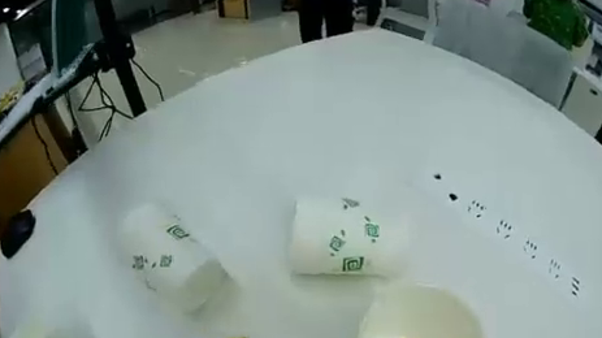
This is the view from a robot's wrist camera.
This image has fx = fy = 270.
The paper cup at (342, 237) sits 19.2 cm from the camera.
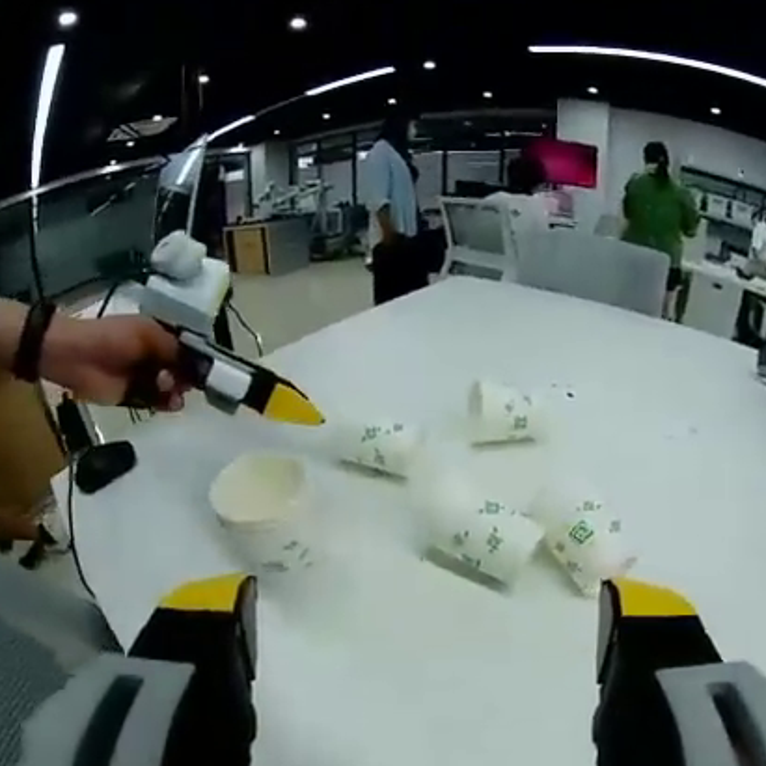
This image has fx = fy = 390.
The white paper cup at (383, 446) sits 38.4 cm from the camera.
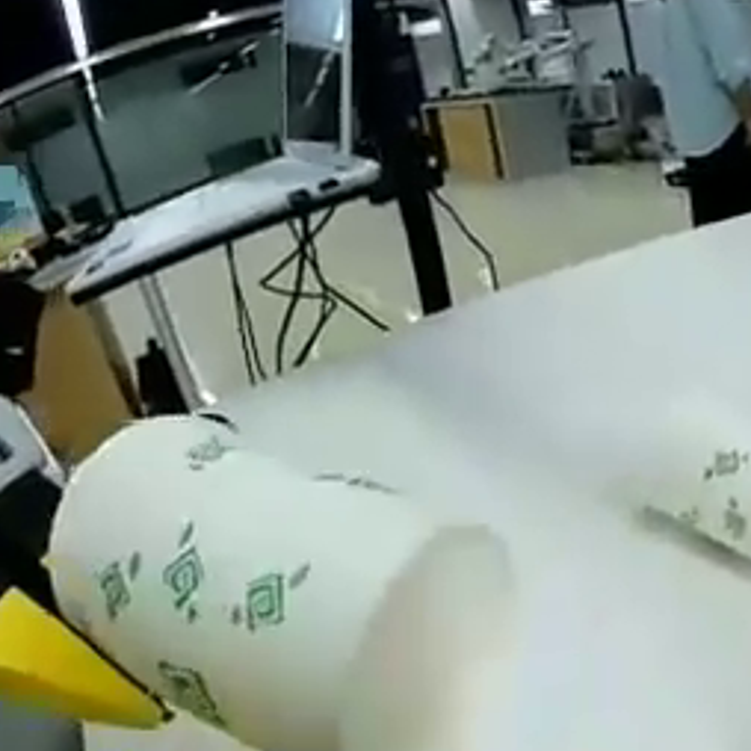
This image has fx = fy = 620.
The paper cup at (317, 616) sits 9.2 cm from the camera.
